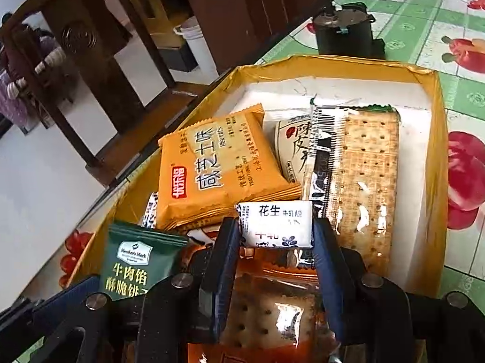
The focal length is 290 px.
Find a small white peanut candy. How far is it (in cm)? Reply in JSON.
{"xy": [274, 225], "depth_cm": 12.1}
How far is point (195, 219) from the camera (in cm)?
14.2
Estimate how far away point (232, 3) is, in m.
1.311
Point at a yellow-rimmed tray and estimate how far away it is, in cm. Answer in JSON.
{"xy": [441, 126], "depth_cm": 15.4}
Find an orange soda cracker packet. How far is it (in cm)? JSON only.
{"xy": [257, 351], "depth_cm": 8.8}
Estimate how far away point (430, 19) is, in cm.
33.2
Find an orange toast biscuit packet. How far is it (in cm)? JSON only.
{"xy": [220, 164], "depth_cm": 16.0}
